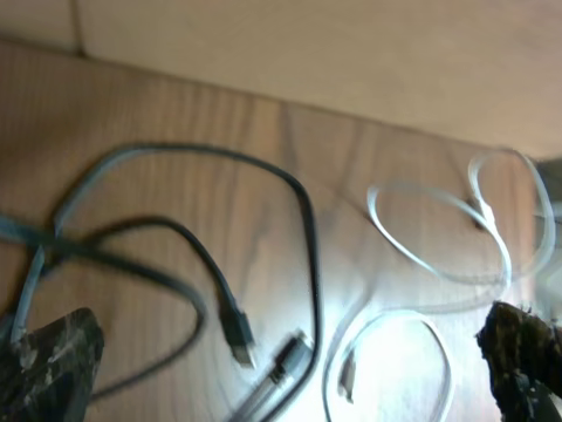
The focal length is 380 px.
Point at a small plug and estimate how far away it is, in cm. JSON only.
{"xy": [234, 322], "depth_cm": 23.1}
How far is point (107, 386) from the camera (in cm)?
20.4
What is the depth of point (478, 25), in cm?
16.1
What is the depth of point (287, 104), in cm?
25.8
